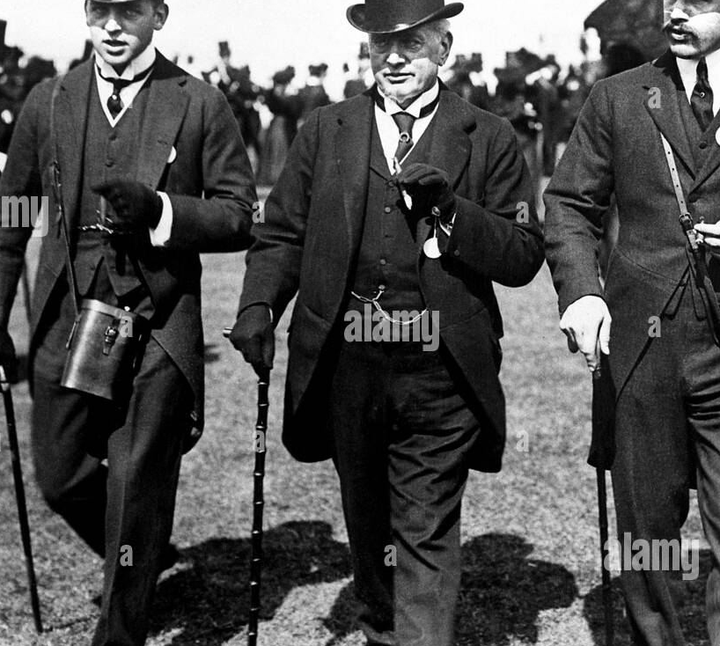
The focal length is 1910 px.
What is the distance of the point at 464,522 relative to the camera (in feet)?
28.5

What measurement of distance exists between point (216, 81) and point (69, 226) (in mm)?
26976

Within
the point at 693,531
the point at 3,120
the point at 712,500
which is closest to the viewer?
the point at 712,500

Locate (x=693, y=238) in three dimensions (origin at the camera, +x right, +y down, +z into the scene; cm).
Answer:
(101, -26, 575)

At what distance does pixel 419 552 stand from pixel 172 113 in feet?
5.50

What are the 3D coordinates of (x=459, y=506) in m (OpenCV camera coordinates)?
(0.32, 0.60, 6.20)

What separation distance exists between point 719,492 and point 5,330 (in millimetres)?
2535

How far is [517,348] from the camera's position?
1418 centimetres

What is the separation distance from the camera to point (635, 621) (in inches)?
239

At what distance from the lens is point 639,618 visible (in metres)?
6.06

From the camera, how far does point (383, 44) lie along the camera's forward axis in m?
6.07

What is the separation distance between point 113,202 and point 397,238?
90cm

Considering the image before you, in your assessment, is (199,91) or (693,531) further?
(693,531)

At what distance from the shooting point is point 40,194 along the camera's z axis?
260 inches

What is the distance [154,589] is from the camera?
6.50 meters

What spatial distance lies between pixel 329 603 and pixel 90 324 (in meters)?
1.84

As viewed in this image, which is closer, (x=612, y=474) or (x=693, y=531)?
(x=612, y=474)

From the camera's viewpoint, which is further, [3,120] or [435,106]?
[3,120]

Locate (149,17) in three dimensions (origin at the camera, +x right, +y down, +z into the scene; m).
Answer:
(-0.70, -1.02, 6.38)

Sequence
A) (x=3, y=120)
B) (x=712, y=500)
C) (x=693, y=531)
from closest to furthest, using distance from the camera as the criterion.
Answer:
(x=712, y=500), (x=693, y=531), (x=3, y=120)

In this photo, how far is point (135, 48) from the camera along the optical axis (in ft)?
20.9

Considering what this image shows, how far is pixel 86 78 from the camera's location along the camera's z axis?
6480 millimetres

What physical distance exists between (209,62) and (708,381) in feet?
98.9
